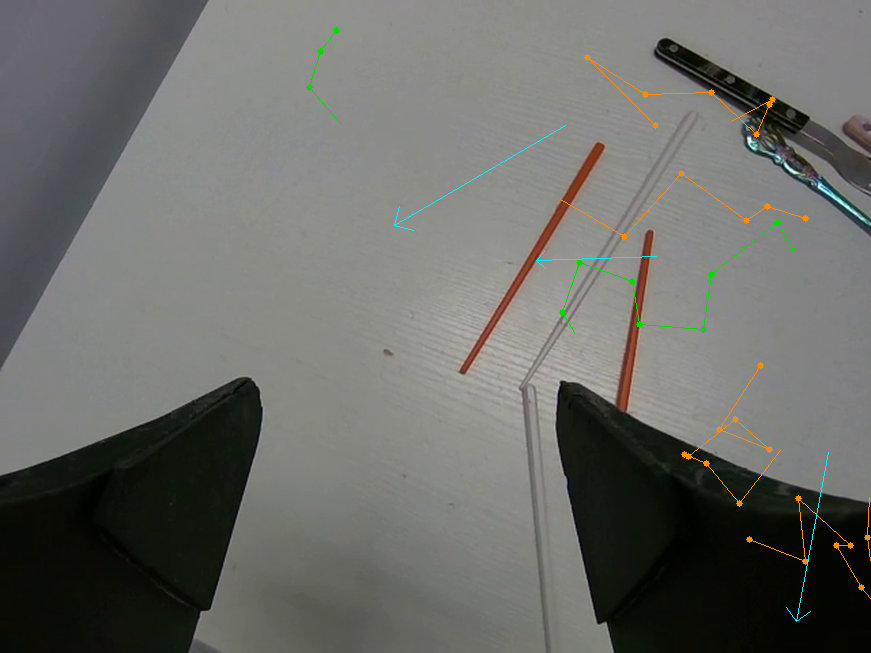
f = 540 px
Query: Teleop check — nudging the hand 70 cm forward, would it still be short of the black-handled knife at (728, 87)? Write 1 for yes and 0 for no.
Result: 0
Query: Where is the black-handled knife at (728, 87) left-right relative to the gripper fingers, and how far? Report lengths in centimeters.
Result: I'd say 21.5 cm to the right.
